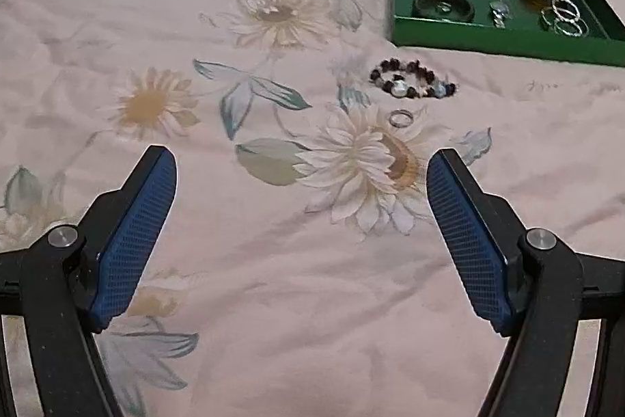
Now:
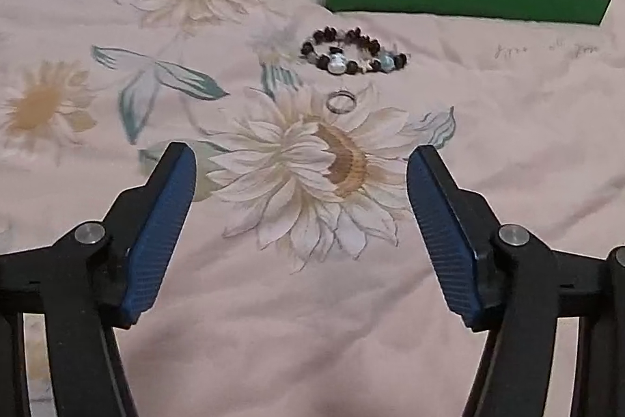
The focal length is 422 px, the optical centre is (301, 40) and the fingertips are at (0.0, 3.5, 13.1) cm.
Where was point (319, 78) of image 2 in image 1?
[384, 99]
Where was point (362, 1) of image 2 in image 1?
[422, 38]
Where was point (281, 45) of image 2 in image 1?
[354, 71]
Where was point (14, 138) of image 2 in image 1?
[125, 128]
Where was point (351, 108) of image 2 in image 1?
[408, 124]
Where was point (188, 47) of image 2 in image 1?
[277, 67]
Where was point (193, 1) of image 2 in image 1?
[280, 29]
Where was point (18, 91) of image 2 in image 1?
[127, 91]
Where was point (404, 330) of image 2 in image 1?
[440, 295]
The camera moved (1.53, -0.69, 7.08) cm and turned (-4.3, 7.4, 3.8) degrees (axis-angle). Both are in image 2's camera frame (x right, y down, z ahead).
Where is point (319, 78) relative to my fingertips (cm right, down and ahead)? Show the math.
Same point in image 1: (384, 99)
Lens distortion: small
Without the rotation = (384, 99) rotated by (4.3, -7.4, -3.8) degrees = (331, 63)
Disparity in y = 63 − 78 = -15 px
Pixels from centre = 63 − 40 = 23 px
Depth = (focal length × move down − pixels from centre × move ahead) ÷ disparity = (422 × (-0.69) − 23 × 7.08) ÷ (-15) = (-291.18 − 162.84) ÷ (-15) = -454.02 ÷ (-15) = 30.3 cm
Right of the camera = (x − centre x) × depth ÷ focal length = (319 − 301) × 30.3 ÷ 422 = 1.3 cm
Down from the camera = (y − centre y) × depth ÷ focal length = (78 − 40) × 30.3 ÷ 422 = 2.7 cm
From the fingertips = (right, down, depth) − fingertips = (1.3, 2.7, 30.3) − (0.0, 3.5, 13.1) = (1.3, -0.8, 17.2) cm
Between the fingers? no
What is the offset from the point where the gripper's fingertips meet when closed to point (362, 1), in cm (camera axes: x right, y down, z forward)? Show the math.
Same point in image 1: (422, 38)
Lens distortion: small
Without the rotation = (422, 38) rotated by (4.3, -7.4, -3.8) degrees = (364, 1)
Disparity in x = 364 − 362 = 2 px, too small to triangulate
Depth by eye ≈ 36.4 cm
Right of the camera = (x − centre x) × depth ÷ focal length = (362 − 301) × 36.4 ÷ 422 = 5.3 cm
Down from the camera = (y − centre y) × depth ÷ focal length = (1 − 40) × 36.4 ÷ 422 = -3.4 cm
From the fingertips = (right, down, depth) − fingertips = (5.3, -3.4, 36.4) − (0.0, 3.5, 13.1) = (5.3, -6.9, 23.3) cm
Between the fingers? no
